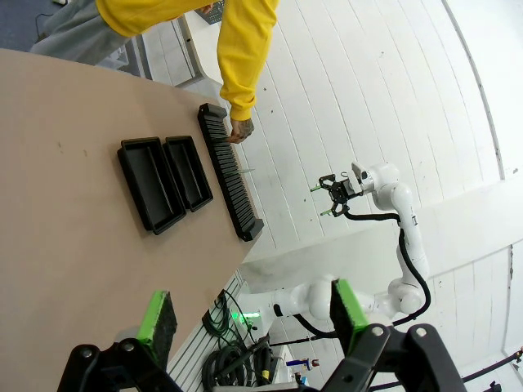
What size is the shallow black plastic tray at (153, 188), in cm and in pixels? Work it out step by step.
Physical size ~ 19.2 cm
Opposite edges: (135, 138), (167, 227)
Apparent size = sqrt((167 - 135)**2 + (227 - 138)**2) = 95 px
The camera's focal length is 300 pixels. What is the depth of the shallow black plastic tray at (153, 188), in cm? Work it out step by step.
Depth = focal length * physical size / apparent size = 300 * 19.2 / 95 = 60.6 cm
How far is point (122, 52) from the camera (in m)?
1.895
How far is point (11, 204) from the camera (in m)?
0.282
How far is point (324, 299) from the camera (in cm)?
104.0
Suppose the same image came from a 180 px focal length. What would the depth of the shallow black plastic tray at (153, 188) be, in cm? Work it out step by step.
Depth = focal length * physical size / apparent size = 180 * 19.2 / 95 = 36.4 cm
